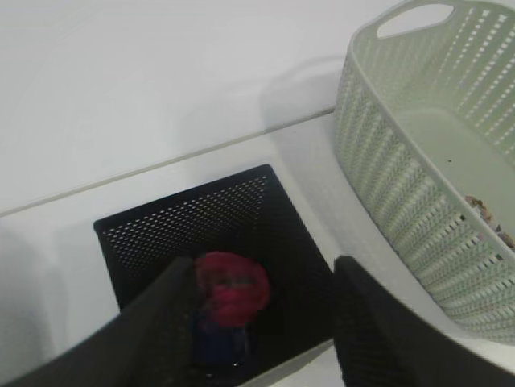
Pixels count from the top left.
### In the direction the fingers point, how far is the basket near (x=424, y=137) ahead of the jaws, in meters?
0.222 m

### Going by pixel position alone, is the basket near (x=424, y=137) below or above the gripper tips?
above

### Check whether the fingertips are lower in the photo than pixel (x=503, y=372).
no

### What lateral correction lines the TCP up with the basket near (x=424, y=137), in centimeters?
13.5 cm to the right

